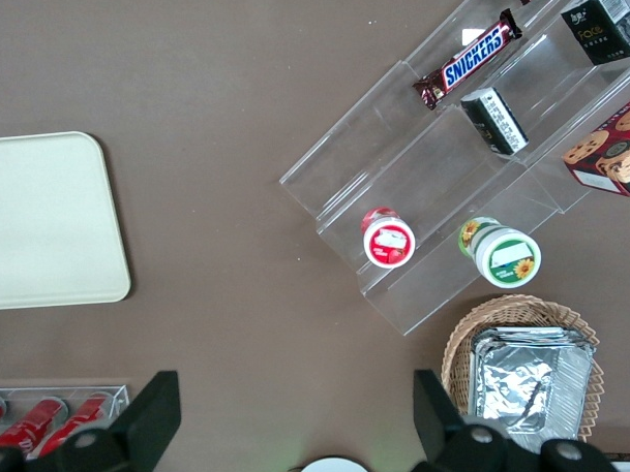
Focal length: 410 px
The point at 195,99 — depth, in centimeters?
56.7

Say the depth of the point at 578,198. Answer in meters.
0.562

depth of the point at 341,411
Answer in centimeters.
69.5

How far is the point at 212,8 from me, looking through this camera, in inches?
21.0

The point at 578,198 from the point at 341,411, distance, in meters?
0.491

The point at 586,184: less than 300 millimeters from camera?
No.

